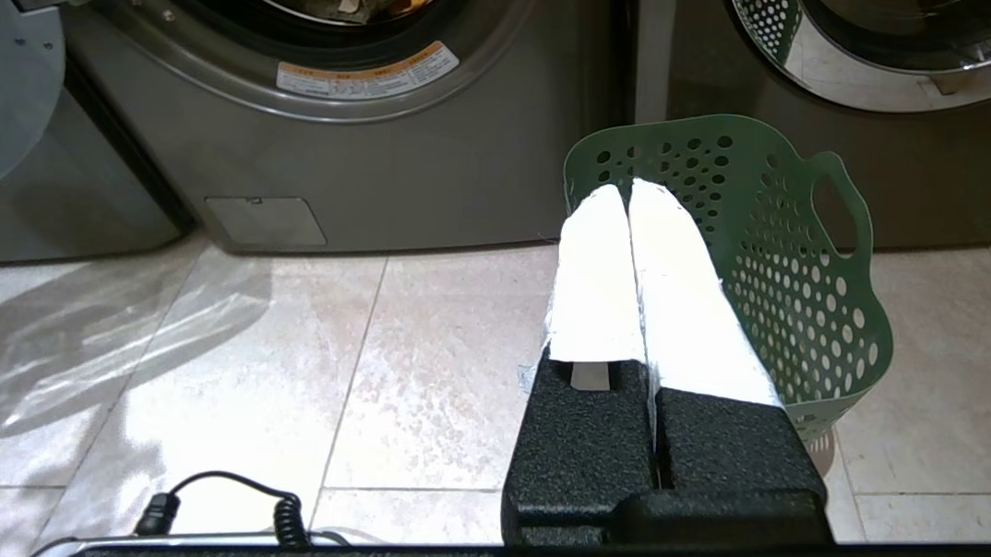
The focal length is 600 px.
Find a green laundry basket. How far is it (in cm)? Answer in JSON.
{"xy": [736, 175], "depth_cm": 80.8}
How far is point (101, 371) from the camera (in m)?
0.893
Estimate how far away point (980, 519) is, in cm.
71.7
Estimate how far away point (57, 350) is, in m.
0.919
